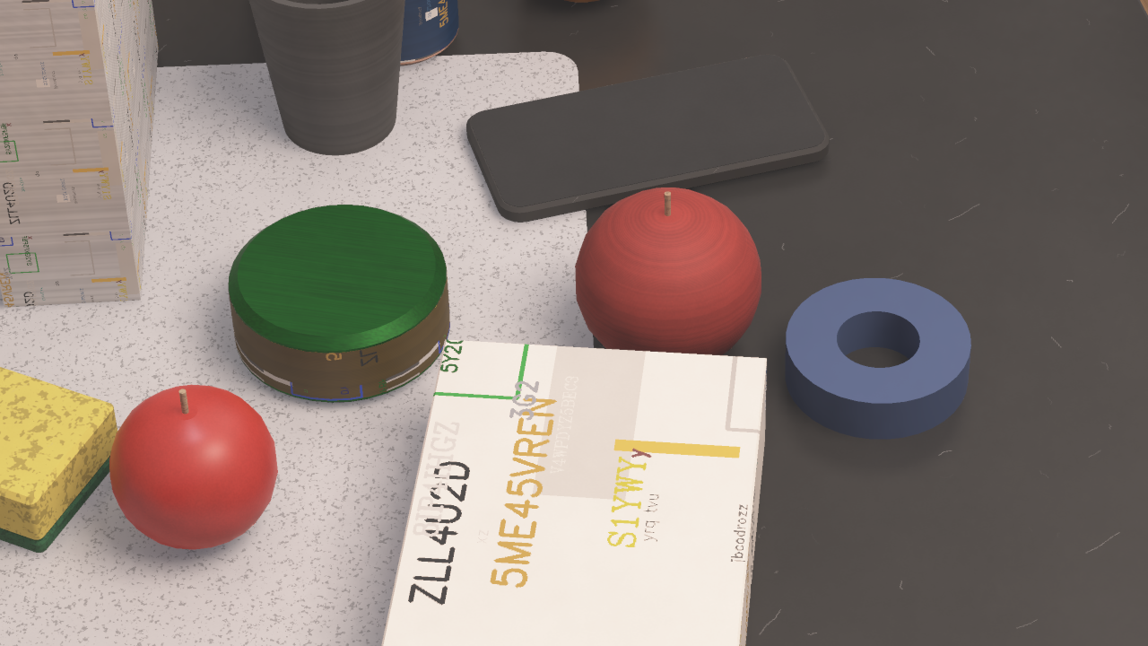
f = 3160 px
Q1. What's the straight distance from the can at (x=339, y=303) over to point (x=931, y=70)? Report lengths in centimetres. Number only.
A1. 31

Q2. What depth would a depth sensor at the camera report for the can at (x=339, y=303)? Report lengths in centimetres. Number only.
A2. 121

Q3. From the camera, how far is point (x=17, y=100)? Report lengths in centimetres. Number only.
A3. 119

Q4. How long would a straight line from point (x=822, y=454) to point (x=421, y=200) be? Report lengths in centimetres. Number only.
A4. 22

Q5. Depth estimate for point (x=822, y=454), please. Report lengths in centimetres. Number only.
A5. 119

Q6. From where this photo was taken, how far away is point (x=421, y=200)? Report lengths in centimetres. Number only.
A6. 131

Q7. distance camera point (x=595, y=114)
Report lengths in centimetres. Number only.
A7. 133

